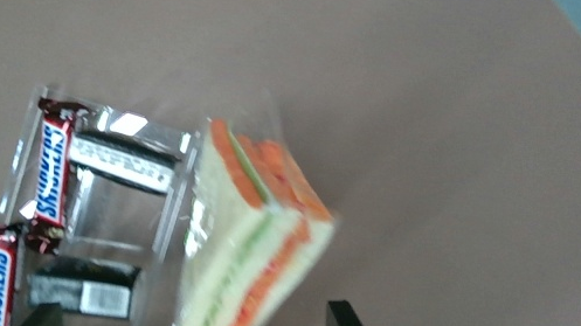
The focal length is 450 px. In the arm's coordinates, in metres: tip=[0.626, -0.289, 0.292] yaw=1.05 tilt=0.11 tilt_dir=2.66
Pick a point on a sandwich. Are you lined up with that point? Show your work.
Sandwich: at (251, 238)
Where the gripper would land: (210, 249)
Error right in the picture ≈ 0.021 m
Error up in the picture ≈ 0.010 m
Picture right, in the arm's axes = (cos(yaw), sin(yaw)) = (cos(1.05), sin(1.05)) = (0.498, 0.867)
Picture up, in the arm's axes = (-sin(yaw), cos(yaw)) = (-0.867, 0.498)
Move = error right × picture right + error up × picture up = 0.021 × (0.498, 0.867) + 0.010 × (-0.867, 0.498) = (0.002, 0.023) m
New position = tip + move = (0.626, -0.289) + (0.002, 0.023) = (0.628, -0.266) m
Length of the move = √(0.002² + 0.023²) = 0.023 m
Lined up (within 0.02 m)? 0.023 ≥ 0.02, so no
